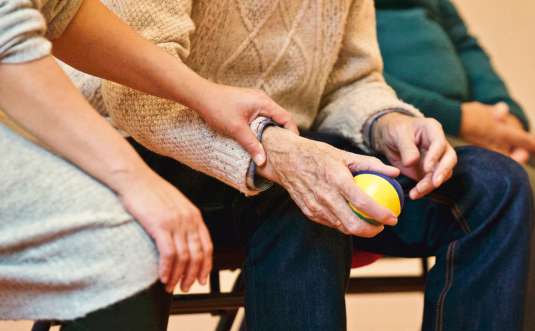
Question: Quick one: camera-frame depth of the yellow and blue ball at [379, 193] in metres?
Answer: Around 0.56 metres.

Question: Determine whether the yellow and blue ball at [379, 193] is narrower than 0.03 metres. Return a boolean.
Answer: False

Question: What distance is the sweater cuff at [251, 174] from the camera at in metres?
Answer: Around 0.60 metres.

